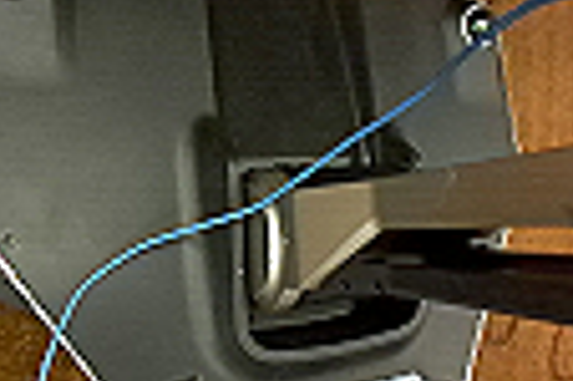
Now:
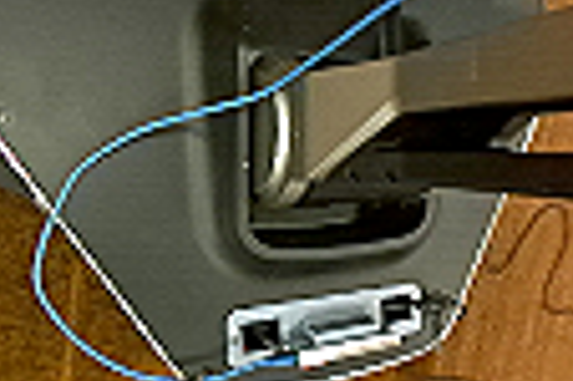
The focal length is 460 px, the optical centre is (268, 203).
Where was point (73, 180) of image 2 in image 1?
[78, 297]
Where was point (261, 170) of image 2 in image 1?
[256, 276]
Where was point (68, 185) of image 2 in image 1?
[73, 302]
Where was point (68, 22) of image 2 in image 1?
[72, 152]
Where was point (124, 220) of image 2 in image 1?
[125, 334]
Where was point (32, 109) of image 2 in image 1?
[38, 233]
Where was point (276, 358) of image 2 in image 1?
out of view
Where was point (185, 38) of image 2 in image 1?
[180, 156]
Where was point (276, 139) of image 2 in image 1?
[269, 247]
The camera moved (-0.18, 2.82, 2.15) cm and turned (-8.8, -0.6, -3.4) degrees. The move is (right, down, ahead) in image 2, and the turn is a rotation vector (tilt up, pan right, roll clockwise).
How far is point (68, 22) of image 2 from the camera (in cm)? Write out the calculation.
Same point in image 1: (72, 152)
Lens distortion: small
With the camera's turn undone = (72, 152) rotated by (8.8, 0.6, 3.4) degrees = (77, 67)
Disparity in y = 67 - 22 = 45 px
Pixels from centre = 67 - 203 = -136 px
Depth = (focal length · move down - pixels from centre · move ahead) / disparity = (460 · 2.82 - (-136) · 2.15) / 45 = (1297.2 - (-292.4)) / 45 = 1589.6 / 45 = 35.3 cm
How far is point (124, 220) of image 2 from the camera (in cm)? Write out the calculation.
Same point in image 1: (125, 334)
Lens distortion: small
With the camera's turn undone = (125, 334) rotated by (8.8, 0.6, 3.4) degrees = (129, 252)
Disparity in y = 252 - 220 = 32 px
Pixels from centre = 252 - 203 = 49 px
Depth = (focal length · move down - pixels from centre · move ahead) / disparity = (460 · 2.82 - 49 · 2.15) / 32 = (1297.2 - 105.35) / 32 = 1191.85 / 32 = 37.2 cm
